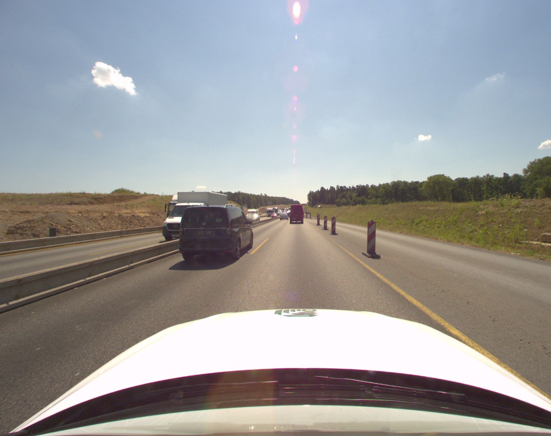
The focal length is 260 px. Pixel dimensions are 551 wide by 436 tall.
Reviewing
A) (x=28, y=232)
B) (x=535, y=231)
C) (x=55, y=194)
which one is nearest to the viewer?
(x=535, y=231)

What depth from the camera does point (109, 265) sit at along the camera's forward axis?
6.90m

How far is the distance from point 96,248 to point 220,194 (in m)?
8.65

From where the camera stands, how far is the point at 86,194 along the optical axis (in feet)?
231

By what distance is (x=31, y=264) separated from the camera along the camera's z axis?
29.4 feet

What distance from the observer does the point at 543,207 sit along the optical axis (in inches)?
509

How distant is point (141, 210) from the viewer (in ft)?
233

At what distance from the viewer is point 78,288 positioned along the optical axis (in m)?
5.72

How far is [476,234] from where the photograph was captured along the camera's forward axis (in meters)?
15.0

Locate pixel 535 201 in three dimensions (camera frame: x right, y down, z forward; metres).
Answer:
(14.99, -0.93, 13.86)

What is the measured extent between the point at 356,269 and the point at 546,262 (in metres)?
5.71

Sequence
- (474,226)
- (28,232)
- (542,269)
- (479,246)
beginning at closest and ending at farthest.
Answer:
1. (542,269)
2. (479,246)
3. (474,226)
4. (28,232)

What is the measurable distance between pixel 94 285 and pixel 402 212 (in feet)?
99.0

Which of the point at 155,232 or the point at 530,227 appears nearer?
the point at 530,227

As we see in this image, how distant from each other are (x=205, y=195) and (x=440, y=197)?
879 inches

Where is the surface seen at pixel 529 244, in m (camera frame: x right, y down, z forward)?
(11.57, 1.18, 11.01)

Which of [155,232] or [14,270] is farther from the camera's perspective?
[155,232]

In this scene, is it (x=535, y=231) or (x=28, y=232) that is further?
(x=28, y=232)

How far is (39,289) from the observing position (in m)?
5.12

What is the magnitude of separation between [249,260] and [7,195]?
7961 cm

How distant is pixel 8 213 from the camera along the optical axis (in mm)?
39220

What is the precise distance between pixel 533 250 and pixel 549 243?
0.59 meters

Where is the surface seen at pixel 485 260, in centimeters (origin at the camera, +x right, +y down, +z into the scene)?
(651, 128, 758)
